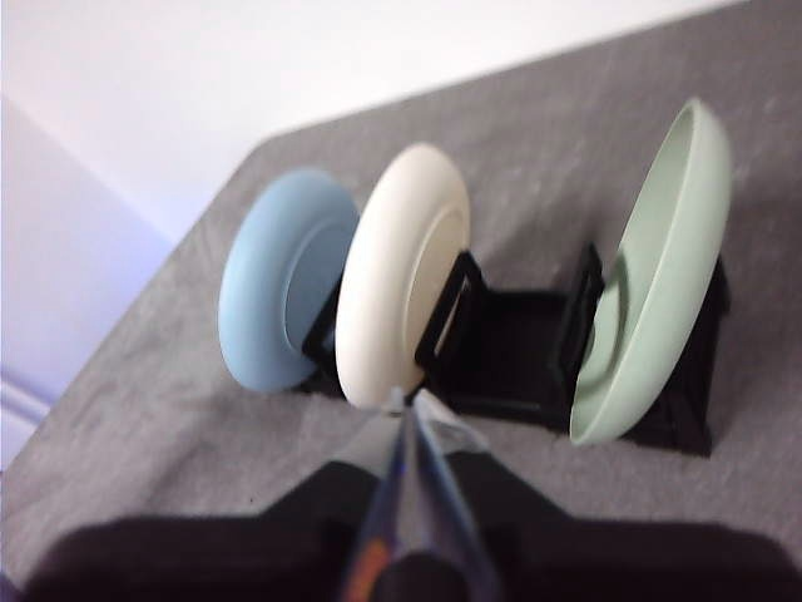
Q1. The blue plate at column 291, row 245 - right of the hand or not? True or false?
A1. false

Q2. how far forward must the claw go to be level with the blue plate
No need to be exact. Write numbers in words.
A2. twelve inches

